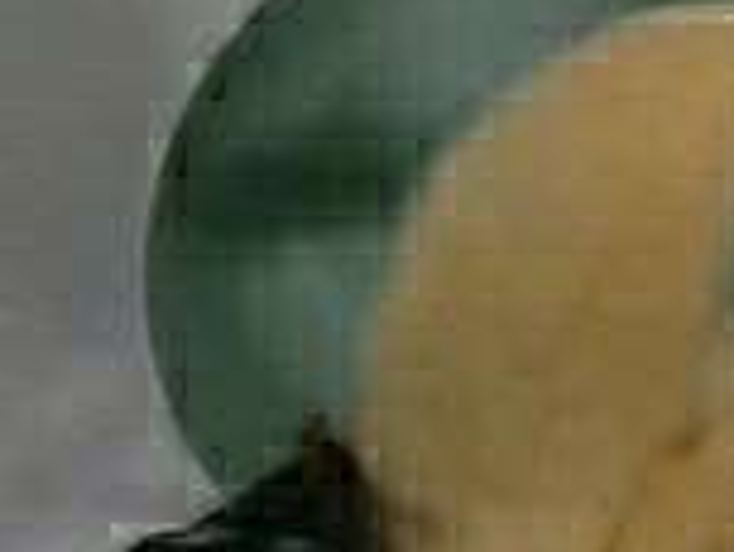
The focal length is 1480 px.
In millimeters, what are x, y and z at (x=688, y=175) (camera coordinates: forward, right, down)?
(155, 33, -10)

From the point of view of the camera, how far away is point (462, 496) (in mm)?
155

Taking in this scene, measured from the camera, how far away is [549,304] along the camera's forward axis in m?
0.155

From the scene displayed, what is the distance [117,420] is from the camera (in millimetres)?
288

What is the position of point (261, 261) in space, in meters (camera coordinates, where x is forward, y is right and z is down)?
(0.290, -0.021, -0.003)

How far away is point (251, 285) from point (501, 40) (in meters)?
0.069

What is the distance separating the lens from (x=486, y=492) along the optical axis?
15.5 centimetres

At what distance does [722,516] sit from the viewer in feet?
0.510

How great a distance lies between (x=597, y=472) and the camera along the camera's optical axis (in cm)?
15.5

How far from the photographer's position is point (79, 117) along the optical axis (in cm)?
29.5

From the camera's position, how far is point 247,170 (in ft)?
0.954

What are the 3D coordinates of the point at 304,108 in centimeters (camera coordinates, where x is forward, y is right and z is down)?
(29.4, -1.2, -3.4)

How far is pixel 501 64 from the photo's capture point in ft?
0.965

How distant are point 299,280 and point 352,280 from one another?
0.011m
